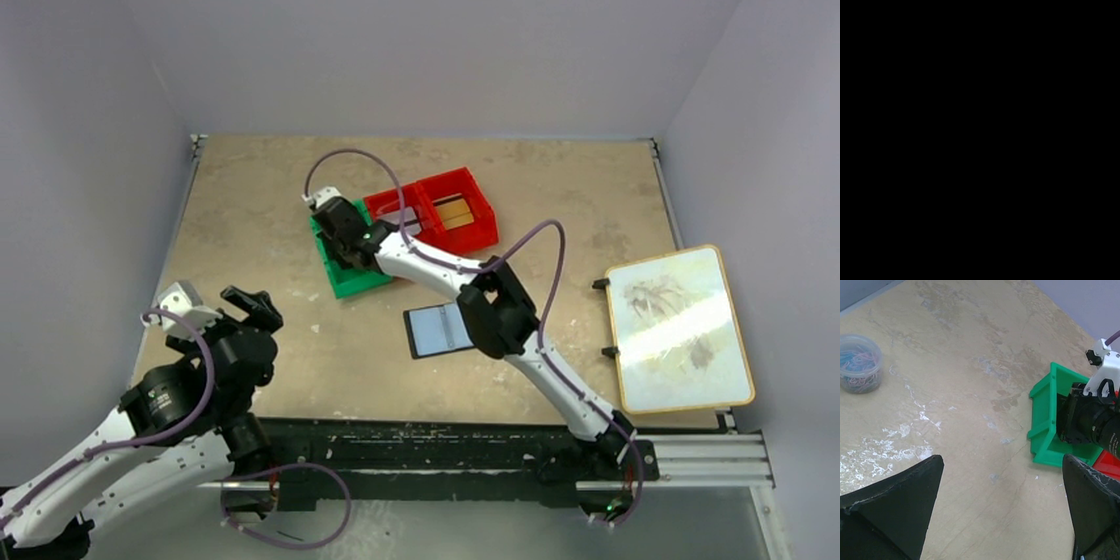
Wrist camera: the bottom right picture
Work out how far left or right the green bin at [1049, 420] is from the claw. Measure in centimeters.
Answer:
6.7 cm to the right.
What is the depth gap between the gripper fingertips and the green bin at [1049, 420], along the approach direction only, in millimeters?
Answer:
169 mm.
